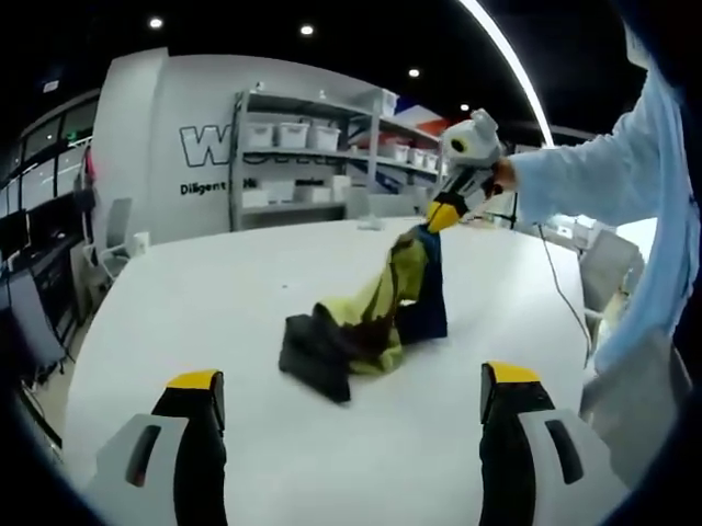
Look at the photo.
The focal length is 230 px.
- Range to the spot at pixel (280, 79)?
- 207.5 centimeters
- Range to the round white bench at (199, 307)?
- 37.2 centimeters
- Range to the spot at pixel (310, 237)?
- 89.4 centimeters
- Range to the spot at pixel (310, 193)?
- 238.7 centimeters
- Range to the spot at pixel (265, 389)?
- 23.5 centimeters
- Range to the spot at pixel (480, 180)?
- 27.5 centimeters
